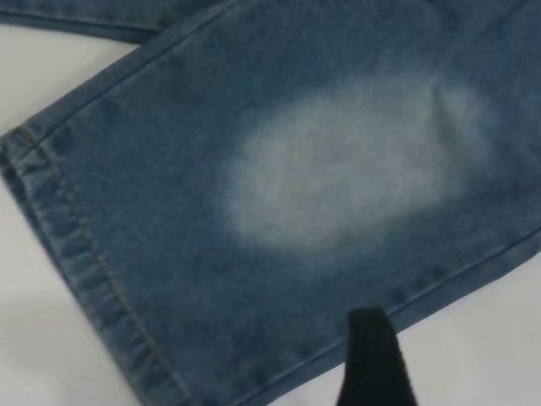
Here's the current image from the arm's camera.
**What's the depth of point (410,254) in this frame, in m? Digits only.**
0.307

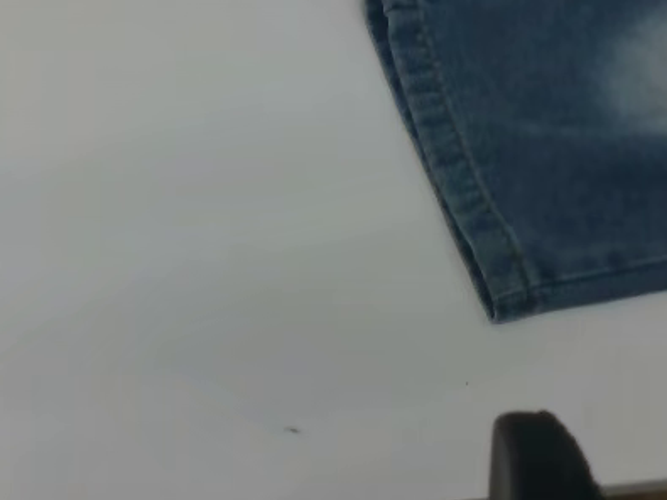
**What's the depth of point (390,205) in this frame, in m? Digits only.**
0.418

